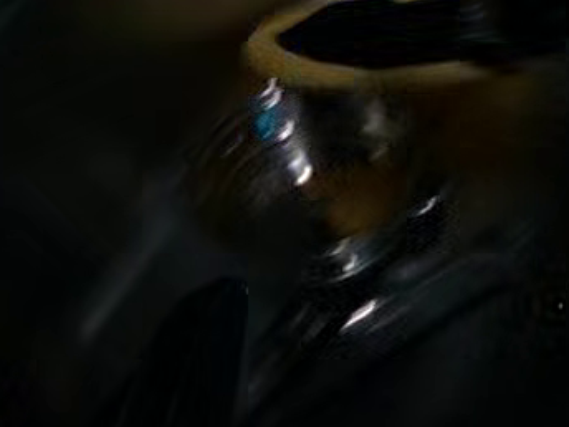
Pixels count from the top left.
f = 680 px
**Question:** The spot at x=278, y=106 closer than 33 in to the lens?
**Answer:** Yep

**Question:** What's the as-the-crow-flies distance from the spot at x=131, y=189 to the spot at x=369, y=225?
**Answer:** 6.8 in

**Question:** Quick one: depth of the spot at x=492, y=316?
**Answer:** 16.1 in

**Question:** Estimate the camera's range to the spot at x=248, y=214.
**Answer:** 19.1 in

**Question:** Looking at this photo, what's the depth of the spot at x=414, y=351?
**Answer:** 16.1 in

